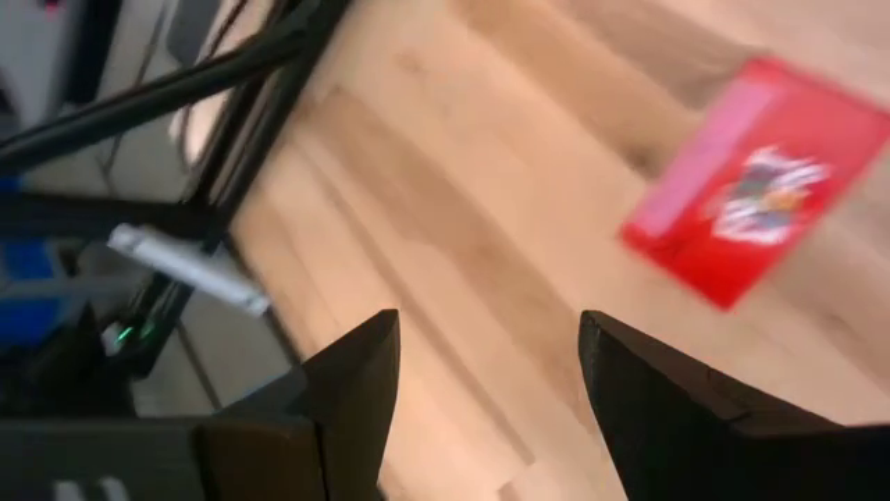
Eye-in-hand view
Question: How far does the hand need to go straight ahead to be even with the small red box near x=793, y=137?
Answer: 3.9 cm

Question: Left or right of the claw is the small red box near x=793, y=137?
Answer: right

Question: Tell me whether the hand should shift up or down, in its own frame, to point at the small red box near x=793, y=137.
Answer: up

